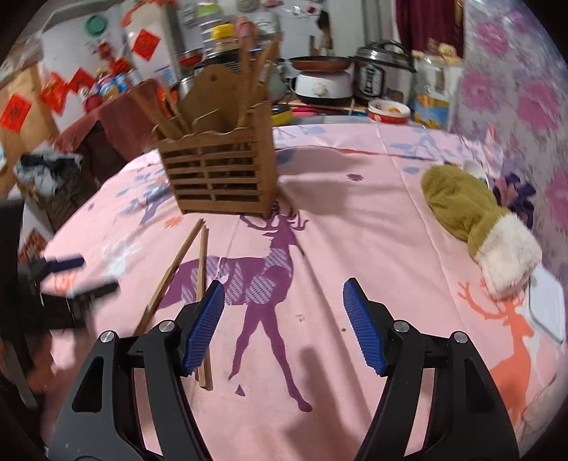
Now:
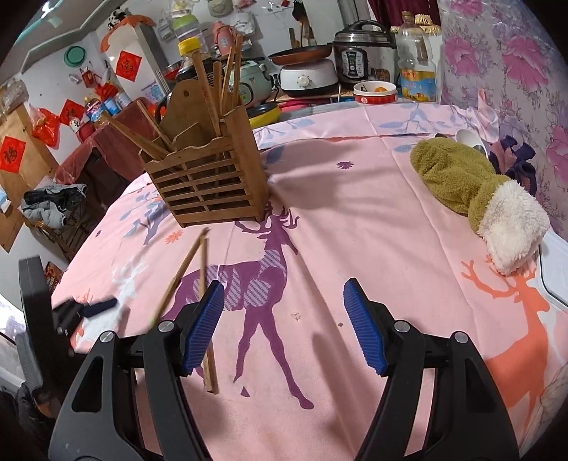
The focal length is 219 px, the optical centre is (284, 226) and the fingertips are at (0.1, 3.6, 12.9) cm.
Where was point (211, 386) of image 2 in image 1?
[204, 382]
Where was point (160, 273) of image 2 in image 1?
[155, 256]
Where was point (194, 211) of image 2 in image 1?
[199, 198]
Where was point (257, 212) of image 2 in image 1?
[265, 210]
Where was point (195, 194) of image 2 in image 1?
[204, 181]
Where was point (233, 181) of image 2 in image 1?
[245, 174]
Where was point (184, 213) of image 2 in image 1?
[188, 199]
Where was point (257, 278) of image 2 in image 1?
[261, 275]
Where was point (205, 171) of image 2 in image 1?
[219, 159]
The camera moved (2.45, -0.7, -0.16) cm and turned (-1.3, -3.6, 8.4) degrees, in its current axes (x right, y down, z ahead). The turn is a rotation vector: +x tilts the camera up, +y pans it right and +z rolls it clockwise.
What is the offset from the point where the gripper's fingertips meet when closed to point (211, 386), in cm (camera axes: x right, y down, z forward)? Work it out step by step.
Match in image 1: (204, 382)
Lens distortion: too large to triangulate
Depth by eye ≈ 14.1 cm
Right of the camera ≈ -6.2 cm
Down from the camera ≈ 13.6 cm
Offset = (right, down, depth) − fingertips = (-6.2, 13.6, 14.1) − (0.1, 3.6, 12.9) = (-6.3, 10.0, 1.2) cm
Between the fingers? no
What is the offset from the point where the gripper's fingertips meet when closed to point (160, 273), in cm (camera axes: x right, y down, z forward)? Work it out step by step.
Match in image 1: (155, 256)
Lens distortion: too large to triangulate
Depth by eye ≈ 25.5 cm
Right of the camera ≈ -16.6 cm
Down from the camera ≈ 6.2 cm
Offset = (right, down, depth) − fingertips = (-16.6, 6.2, 25.5) − (0.1, 3.6, 12.9) = (-16.7, 2.6, 12.6) cm
Between the fingers? no
